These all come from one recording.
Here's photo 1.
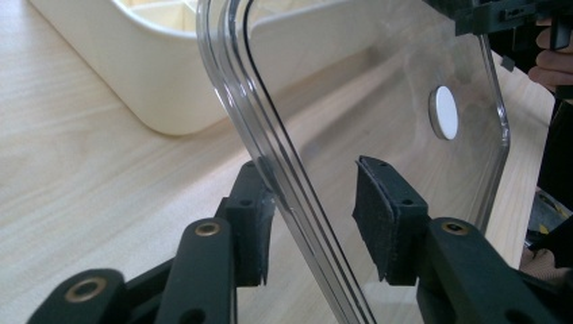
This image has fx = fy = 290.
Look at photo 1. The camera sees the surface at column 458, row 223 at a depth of 7.1 centimeters.
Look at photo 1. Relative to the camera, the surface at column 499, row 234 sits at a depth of 23.6 centimeters.
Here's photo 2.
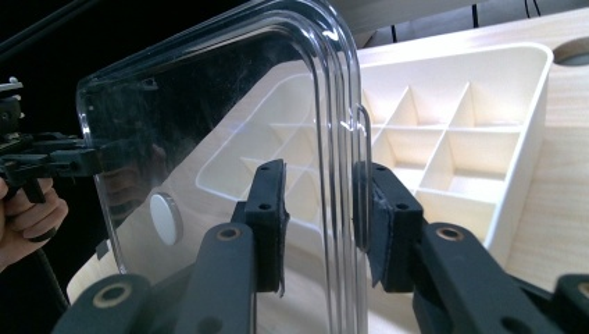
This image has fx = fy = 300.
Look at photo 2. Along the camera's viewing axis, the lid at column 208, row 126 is 19.8 centimeters out.
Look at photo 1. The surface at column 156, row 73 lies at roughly 14.0 centimeters from the camera.
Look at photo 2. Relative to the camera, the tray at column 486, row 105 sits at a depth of 27.2 centimeters.
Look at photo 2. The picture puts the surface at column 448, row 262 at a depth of 6.2 centimeters.
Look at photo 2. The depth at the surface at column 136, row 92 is 23.3 centimeters.
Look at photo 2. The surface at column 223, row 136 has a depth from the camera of 19.5 centimeters.
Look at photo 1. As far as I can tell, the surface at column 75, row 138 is 16.0 centimeters from the camera.
